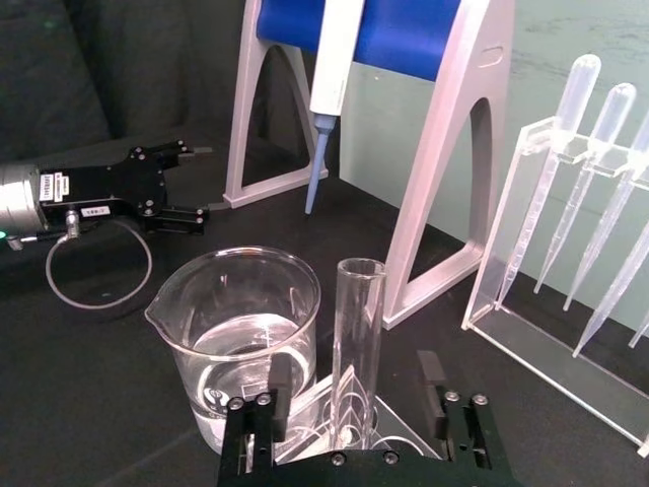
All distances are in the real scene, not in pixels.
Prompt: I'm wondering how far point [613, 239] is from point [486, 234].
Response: ~35.8 centimetres

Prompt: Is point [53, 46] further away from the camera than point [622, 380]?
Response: Yep

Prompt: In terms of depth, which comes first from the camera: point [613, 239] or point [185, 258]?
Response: Point [185, 258]

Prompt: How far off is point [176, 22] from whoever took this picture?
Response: ~70.2 centimetres

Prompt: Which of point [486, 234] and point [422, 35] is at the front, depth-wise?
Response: Point [422, 35]

